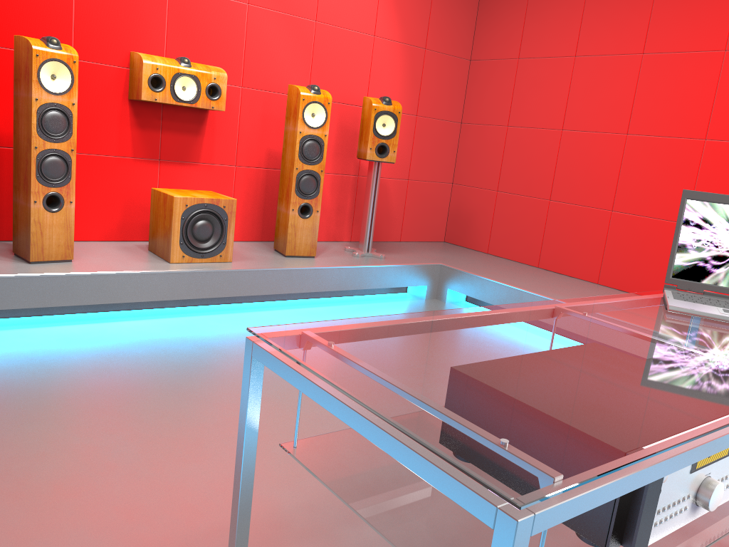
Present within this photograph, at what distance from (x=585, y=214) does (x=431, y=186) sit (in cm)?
133

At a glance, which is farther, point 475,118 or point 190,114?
point 475,118

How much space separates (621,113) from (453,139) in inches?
57.4

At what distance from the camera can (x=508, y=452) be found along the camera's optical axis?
26.7 inches

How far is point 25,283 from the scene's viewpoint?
9.18 ft

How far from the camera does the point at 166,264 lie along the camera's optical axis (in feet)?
10.9

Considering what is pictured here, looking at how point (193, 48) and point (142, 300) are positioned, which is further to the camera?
point (193, 48)

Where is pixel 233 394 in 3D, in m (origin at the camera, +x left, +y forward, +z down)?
(0.50, 2.42, 0.46)

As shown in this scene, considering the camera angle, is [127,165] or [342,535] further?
[127,165]

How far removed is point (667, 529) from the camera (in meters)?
0.91

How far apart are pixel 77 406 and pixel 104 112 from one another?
2.01 m

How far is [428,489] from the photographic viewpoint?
38.9 inches

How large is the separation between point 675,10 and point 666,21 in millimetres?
71

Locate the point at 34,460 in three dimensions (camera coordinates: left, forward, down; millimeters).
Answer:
(945, 1808, 535)

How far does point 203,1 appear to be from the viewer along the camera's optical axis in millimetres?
3751

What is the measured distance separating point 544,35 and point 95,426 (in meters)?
3.99

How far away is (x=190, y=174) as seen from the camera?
3.95 metres

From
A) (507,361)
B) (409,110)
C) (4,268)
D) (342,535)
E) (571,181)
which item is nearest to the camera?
(507,361)

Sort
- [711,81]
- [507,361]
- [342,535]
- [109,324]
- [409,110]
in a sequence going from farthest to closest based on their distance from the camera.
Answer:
[409,110] > [711,81] > [109,324] > [342,535] > [507,361]

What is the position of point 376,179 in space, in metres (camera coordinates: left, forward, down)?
(-0.08, 4.21, -0.63)

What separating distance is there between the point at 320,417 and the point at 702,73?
307cm

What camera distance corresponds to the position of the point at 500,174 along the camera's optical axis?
4926 millimetres

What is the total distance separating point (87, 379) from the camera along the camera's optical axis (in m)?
2.40
